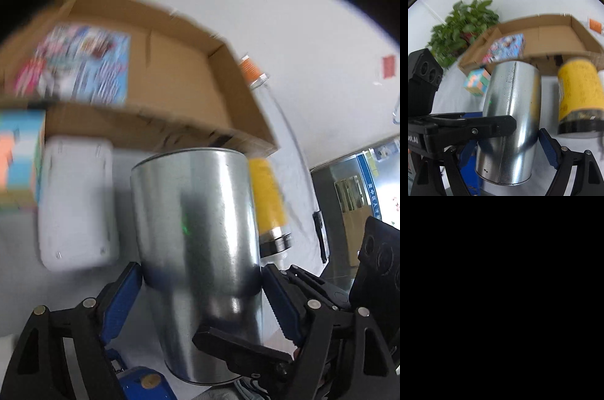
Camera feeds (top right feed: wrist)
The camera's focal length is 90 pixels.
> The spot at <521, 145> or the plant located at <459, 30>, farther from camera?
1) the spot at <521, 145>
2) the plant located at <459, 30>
2)
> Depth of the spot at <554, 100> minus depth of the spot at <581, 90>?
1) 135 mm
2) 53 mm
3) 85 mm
3)
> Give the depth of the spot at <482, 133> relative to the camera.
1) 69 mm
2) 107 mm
1)
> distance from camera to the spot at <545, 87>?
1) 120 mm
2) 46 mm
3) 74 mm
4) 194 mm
4)
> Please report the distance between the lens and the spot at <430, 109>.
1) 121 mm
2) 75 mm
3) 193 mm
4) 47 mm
2)
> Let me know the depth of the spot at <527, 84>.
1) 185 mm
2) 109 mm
2)
